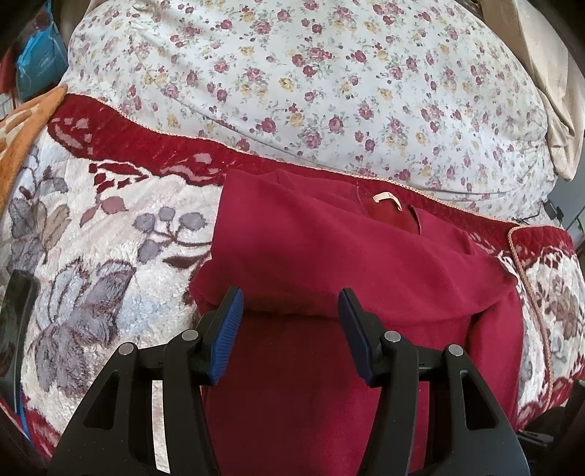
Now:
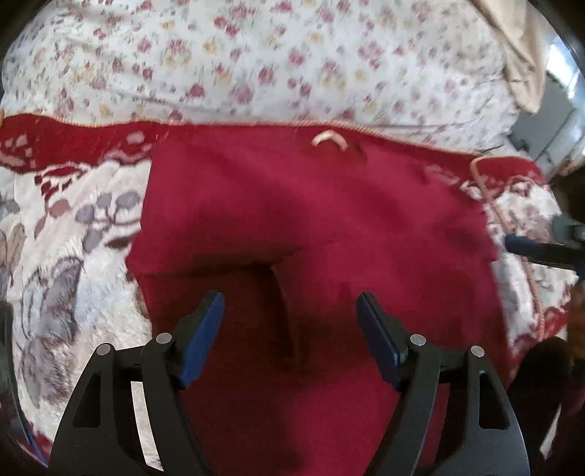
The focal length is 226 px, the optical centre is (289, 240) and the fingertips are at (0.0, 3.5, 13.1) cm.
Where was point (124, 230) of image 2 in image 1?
[186, 251]
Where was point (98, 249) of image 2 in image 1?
[155, 262]
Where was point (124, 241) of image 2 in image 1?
[185, 262]
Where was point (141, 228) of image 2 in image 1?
[205, 254]
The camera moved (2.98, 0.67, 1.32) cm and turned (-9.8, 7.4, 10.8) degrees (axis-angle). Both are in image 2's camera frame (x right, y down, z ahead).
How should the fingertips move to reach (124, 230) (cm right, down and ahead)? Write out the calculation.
Match in image 1: (186, 251)
Lens distortion: too large to triangulate
Depth by eye: about 15.3 cm
Right of the camera: about -14.0 cm
Down from the camera: about -0.8 cm
Offset = (right, down, depth) - fingertips = (-14.0, -0.8, 15.3) - (0.0, 3.5, 13.1) = (-14.0, -4.3, 2.2) cm
Between the fingers? no
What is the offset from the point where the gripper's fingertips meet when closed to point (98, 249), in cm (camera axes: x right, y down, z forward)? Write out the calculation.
Match in image 1: (155, 262)
Lens distortion: too large to triangulate
Depth by eye: about 13.7 cm
Right of the camera: about -15.9 cm
Down from the camera: about 0.7 cm
Offset = (right, down, depth) - fingertips = (-15.9, 0.7, 13.7) - (0.0, 3.5, 13.1) = (-15.9, -2.8, 0.6) cm
Between the fingers? no
